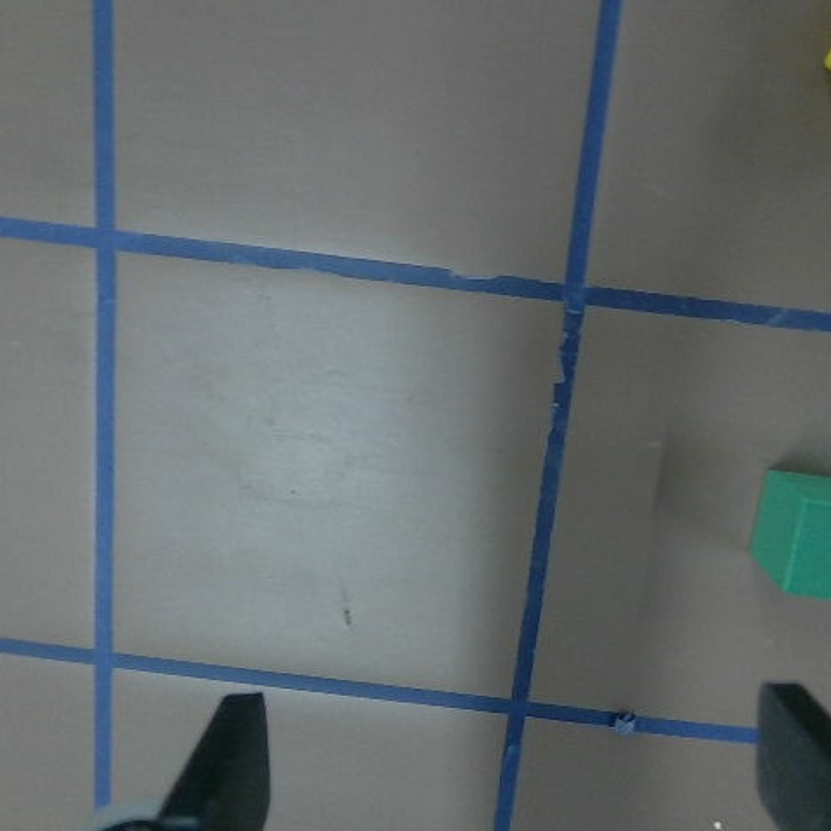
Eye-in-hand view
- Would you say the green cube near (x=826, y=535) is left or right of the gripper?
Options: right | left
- right
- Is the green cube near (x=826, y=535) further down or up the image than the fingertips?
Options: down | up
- up
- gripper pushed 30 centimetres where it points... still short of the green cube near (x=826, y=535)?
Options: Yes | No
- No
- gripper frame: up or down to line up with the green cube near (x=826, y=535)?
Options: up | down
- down
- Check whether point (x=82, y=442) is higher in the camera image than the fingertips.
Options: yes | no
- yes
